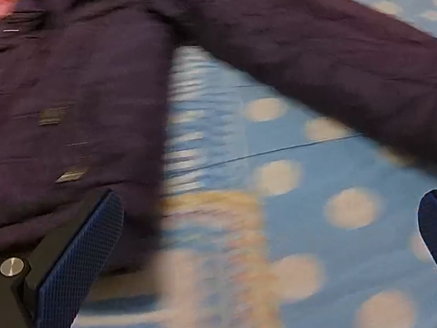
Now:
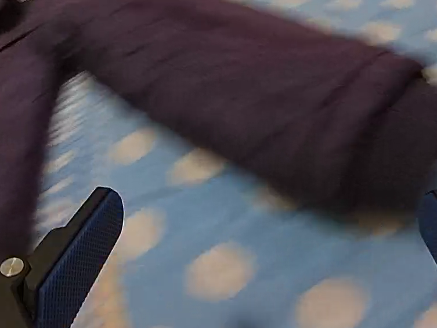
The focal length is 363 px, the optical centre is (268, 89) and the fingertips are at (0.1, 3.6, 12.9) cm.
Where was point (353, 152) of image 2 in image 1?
out of view
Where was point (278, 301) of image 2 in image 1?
[401, 230]
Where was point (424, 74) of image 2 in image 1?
out of view
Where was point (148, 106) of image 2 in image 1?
[279, 78]
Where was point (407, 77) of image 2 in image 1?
out of view
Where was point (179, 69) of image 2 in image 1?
[312, 50]
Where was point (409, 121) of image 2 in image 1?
out of view
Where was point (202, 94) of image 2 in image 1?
[337, 72]
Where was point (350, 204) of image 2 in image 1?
out of view
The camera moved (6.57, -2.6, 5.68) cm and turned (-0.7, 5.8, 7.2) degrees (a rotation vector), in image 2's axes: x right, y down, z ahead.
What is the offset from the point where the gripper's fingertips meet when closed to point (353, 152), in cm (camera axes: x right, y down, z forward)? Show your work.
Match in image 1: out of view, so can't triangulate
Estimated depth: about 16.6 cm
Right of the camera: about 4.0 cm
Down from the camera: about 3.0 cm
From the fingertips = (right, down, depth) - fingertips = (4.0, 3.0, 16.6) - (0.1, 3.6, 12.9) = (3.9, -0.6, 3.7) cm
Is that point where the fingertips would close? no
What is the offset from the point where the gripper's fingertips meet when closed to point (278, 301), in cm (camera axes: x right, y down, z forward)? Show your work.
Match in image 1: (401, 230)
Lens distortion: too large to triangulate
Estimated depth: about 15.3 cm
Right of the camera: about 0.4 cm
Down from the camera: about 10.2 cm
From the fingertips = (right, down, depth) - fingertips = (0.4, 10.2, 15.3) - (0.1, 3.6, 12.9) = (0.3, 6.6, 2.4) cm
Is that point where the fingertips would close? no
